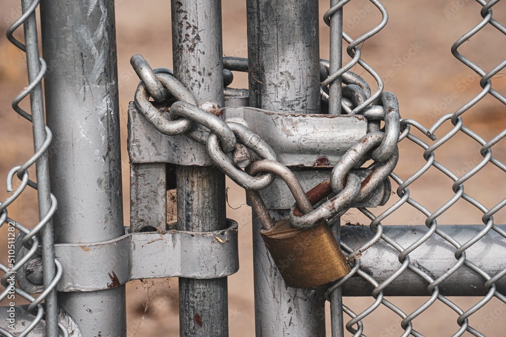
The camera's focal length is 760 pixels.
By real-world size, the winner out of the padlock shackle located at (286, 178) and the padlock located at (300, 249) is the padlock.
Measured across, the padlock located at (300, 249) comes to 0.045 m.
